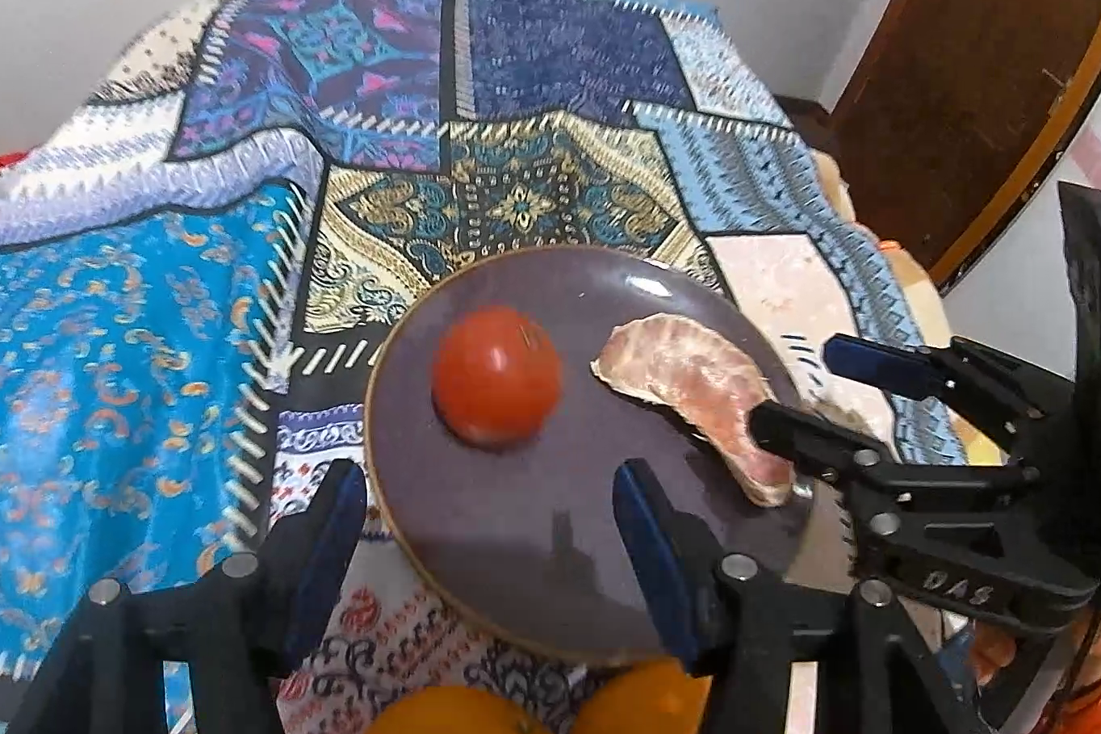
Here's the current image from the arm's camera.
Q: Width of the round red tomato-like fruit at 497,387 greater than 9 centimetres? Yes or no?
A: No.
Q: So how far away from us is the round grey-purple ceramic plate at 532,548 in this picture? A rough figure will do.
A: Roughly 17 centimetres.
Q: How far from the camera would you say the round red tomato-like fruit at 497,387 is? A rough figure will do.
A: Roughly 17 centimetres.
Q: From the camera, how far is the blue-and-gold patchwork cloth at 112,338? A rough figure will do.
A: Roughly 17 centimetres.
